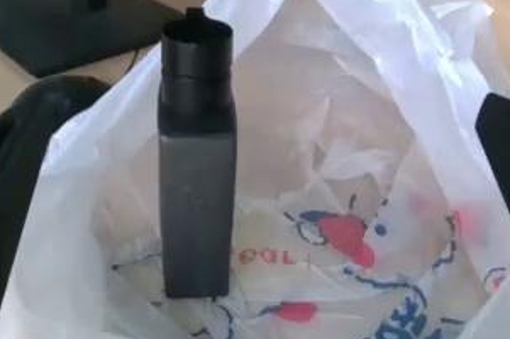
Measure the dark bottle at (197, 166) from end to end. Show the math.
True size ≈ 13.5 cm
Edge pixels: (197, 9), (197, 297)
Apparent size = 297 - 9 = 288 px
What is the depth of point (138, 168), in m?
0.321
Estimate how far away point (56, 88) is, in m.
0.398
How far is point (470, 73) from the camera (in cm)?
28.5
